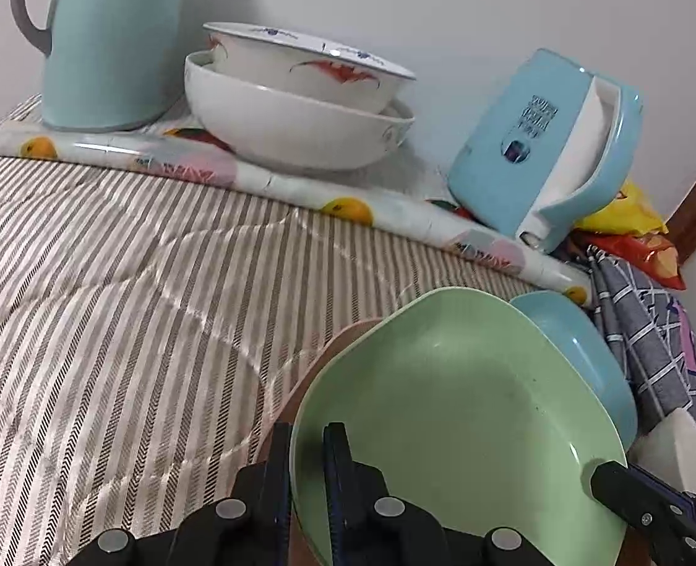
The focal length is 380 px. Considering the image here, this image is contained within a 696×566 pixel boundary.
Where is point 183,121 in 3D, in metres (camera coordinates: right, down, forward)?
(-0.147, -0.156, 0.308)

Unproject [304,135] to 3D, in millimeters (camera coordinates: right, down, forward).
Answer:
(-27, -97, 236)

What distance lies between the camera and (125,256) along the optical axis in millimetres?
190

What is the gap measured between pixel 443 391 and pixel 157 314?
14.1cm

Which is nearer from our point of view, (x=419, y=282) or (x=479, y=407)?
(x=479, y=407)

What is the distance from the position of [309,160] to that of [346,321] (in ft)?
0.39

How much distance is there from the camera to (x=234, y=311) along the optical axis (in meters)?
0.19

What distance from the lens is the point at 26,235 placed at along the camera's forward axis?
0.561 feet

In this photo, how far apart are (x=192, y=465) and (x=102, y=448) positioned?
4.0 cm

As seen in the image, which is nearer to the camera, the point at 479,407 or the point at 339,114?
the point at 479,407

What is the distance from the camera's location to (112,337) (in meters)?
0.15

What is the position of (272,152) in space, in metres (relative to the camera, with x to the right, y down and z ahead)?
(-0.049, -0.091, 0.247)

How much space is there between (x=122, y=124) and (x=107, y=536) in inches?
12.64

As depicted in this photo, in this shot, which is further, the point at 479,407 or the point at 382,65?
the point at 382,65

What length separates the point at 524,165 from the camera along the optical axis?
31.3 centimetres

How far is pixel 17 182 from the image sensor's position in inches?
7.61

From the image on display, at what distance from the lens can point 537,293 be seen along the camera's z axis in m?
0.27

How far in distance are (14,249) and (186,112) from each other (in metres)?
0.22

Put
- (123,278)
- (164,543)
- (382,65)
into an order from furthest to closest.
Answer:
(382,65)
(123,278)
(164,543)

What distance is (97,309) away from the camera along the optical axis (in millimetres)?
162

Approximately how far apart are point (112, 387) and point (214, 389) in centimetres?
4.8

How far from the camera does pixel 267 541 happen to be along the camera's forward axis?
0.06 meters

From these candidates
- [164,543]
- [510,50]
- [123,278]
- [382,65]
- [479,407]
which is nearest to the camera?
[164,543]
